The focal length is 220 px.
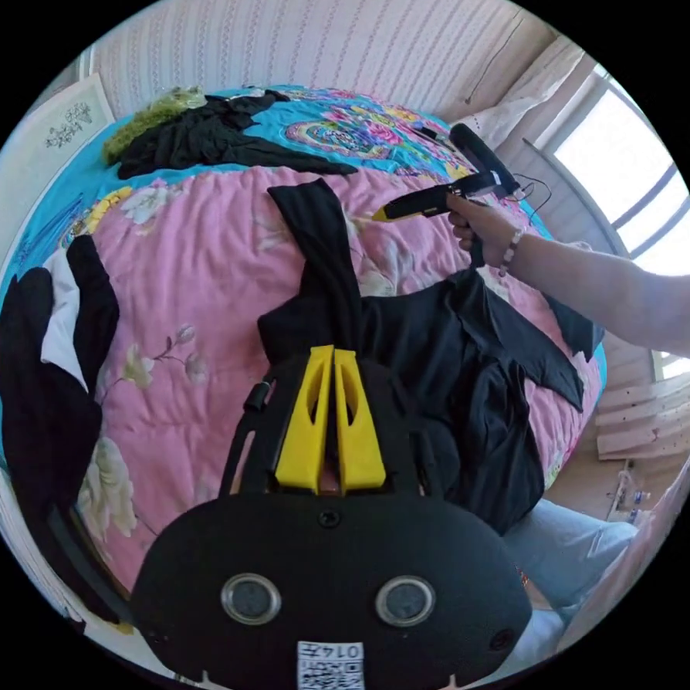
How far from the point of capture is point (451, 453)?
13.44 inches

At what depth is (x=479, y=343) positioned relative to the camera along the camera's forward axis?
46.6cm

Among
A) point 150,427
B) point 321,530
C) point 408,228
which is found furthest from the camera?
point 408,228

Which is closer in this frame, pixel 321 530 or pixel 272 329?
pixel 321 530

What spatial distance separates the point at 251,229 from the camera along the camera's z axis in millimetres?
394

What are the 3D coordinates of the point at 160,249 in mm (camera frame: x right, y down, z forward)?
(-377, -198, 322)

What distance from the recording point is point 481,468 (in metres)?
0.359

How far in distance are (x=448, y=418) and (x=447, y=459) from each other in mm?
78

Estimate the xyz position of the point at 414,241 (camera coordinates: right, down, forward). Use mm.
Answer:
(184, -269, 517)

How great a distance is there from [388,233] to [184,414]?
567 mm

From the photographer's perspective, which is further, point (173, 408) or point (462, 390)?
point (462, 390)

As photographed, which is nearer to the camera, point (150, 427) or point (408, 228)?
point (150, 427)

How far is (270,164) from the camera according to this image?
1.605ft

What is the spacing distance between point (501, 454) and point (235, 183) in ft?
3.073

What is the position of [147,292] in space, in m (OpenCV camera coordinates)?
(-0.364, -0.098, 0.294)

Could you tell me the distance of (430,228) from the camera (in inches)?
21.81

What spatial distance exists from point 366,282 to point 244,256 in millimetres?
250

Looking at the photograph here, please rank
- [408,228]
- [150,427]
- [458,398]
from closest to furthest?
[150,427] < [458,398] < [408,228]

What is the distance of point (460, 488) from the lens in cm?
34.1

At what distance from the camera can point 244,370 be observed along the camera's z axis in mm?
316

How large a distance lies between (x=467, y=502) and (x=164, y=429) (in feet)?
1.868

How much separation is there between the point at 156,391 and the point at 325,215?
1.577ft

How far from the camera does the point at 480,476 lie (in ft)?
1.163
